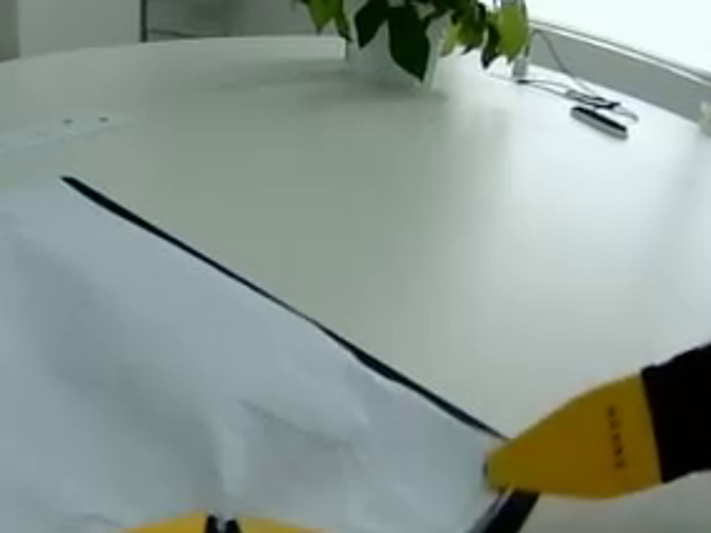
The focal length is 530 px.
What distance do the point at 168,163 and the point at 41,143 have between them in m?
0.12

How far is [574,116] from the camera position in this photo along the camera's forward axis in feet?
2.63

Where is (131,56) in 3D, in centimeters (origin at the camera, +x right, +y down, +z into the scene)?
(-37.0, -37.2, 80.2)

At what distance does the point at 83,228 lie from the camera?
9.13 inches

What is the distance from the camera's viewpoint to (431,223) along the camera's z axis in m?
0.32

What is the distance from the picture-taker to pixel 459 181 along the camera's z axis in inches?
15.53

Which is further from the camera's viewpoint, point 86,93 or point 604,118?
point 604,118

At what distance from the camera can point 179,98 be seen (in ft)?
1.73

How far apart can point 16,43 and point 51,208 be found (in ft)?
8.33

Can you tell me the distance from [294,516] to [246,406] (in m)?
0.04

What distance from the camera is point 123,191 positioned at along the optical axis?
0.30 metres

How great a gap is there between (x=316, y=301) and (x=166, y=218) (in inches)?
4.12

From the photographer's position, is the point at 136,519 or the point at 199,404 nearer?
the point at 136,519

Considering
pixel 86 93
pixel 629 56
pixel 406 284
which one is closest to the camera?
pixel 406 284

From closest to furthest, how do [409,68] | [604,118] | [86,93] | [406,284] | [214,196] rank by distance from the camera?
[406,284] < [214,196] < [86,93] < [409,68] < [604,118]

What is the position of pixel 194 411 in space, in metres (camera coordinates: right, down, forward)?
(-0.046, 0.042, 0.144)

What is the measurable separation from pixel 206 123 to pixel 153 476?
378 mm

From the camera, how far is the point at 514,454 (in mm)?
126

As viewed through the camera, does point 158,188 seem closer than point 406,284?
No

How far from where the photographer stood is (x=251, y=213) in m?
0.29

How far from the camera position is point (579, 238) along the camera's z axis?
0.34 m

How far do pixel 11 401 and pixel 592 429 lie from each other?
0.523ft

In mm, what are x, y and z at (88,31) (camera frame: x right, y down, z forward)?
(-1331, -1270, 2314)
